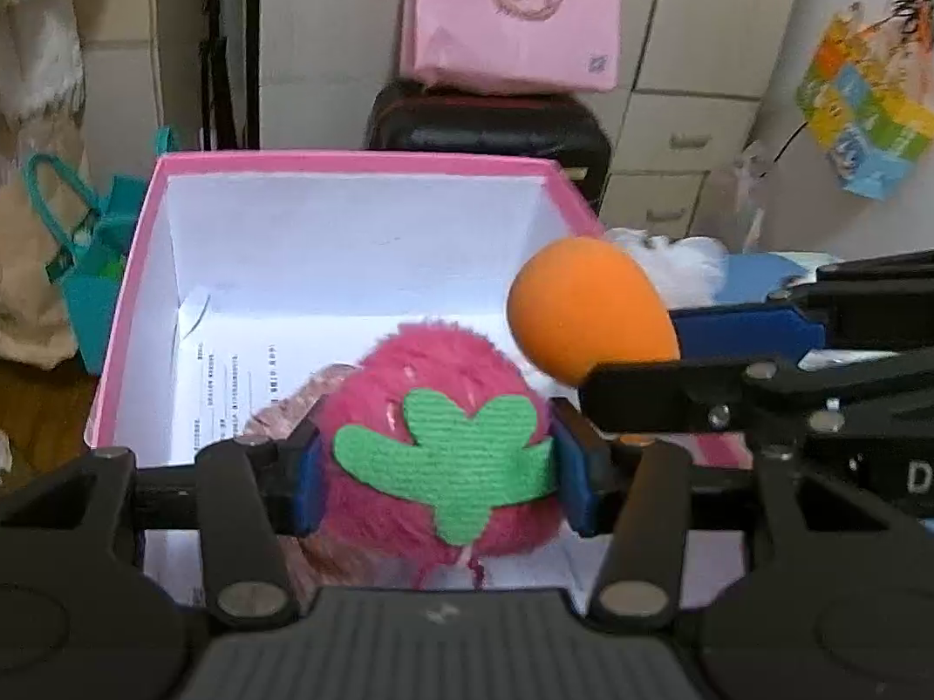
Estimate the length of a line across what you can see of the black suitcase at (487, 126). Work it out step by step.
Real size: about 36.7 cm
Edge pixels: (378, 97), (609, 160)
Size in pixels = sqrt((609 - 378)^2 + (160 - 97)^2) = 239 px
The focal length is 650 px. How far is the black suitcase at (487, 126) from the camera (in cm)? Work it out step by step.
Distance = focal length * real size / size in pixels = 650 * 36.7 / 239 = 99.8 cm
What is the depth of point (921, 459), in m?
0.083
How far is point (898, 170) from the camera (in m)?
0.859
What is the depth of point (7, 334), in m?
0.865
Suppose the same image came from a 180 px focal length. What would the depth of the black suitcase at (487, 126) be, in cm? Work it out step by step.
Distance = focal length * real size / size in pixels = 180 * 36.7 / 239 = 27.6 cm
